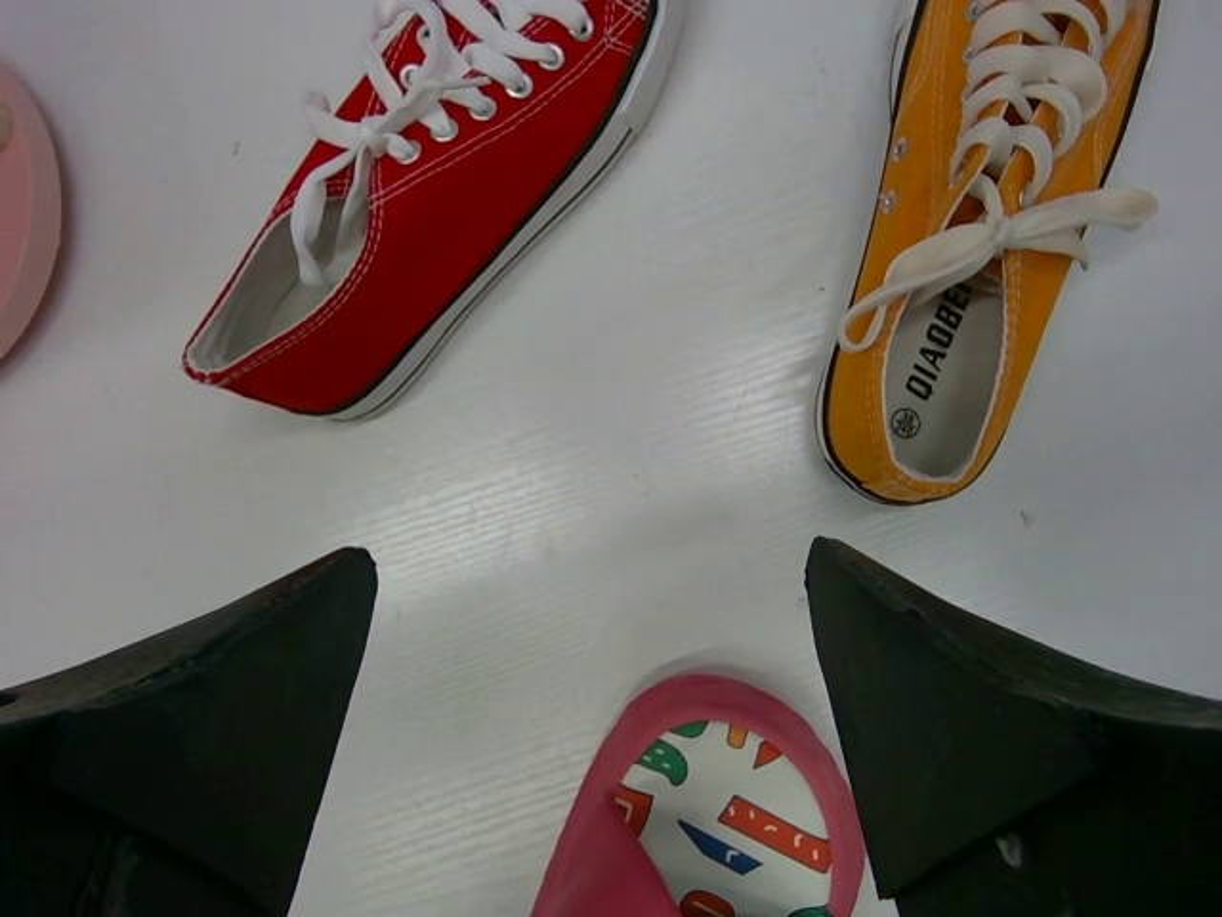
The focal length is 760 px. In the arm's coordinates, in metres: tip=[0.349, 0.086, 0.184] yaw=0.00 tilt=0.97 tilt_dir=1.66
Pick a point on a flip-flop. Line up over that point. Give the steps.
Flip-flop: at (715, 810)
Going straight down, the gripper lands at: (655, 546)
Offset right in the picture ~ 0.022 m
Offset up in the picture ~ -0.093 m
Picture right, in the arm's axes = (cos(yaw), sin(yaw)) = (cos(0.00), sin(0.00)) = (1.000, 0.000)
Picture up, in the arm's axes = (-sin(yaw), cos(yaw)) = (0.000, 1.000)
Move = offset right * picture right + offset up * picture up = 0.022 * (1.000, 0.000) + (-0.093) * (0.000, 1.000) = (0.022, -0.093) m
Goal = tip + move = (0.349, 0.086) + (0.022, -0.093) = (0.371, -0.007) m
Length of the move = sqrt(0.022**2 + (-0.093)**2) = 0.096 m
Already lined up (within 0.02 m)? 0.096 >= 0.02, so no
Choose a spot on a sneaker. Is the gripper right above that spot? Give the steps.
Sneaker: at (493, 109)
Going straight down, the gripper lands at: (655, 546)
Offset right in the picture ~ -0.049 m
Offset up in the picture ~ 0.153 m
Picture right, in the arm's axes = (cos(yaw), sin(yaw)) = (cos(0.00), sin(0.00)) = (1.000, 0.000)
Picture up, in the arm's axes = (-sin(yaw), cos(yaw)) = (0.000, 1.000)
Move = offset right * picture right + offset up * picture up = -0.049 * (1.000, 0.000) + 0.153 * (0.000, 1.000) = (-0.049, 0.153) m
Goal = tip + move = (0.349, 0.086) + (-0.049, 0.153) = (0.300, 0.239) m
Length of the move = sqrt((-0.049)**2 + 0.153**2) = 0.161 m
Lined up (within 0.02 m)? 0.161 >= 0.02, so no
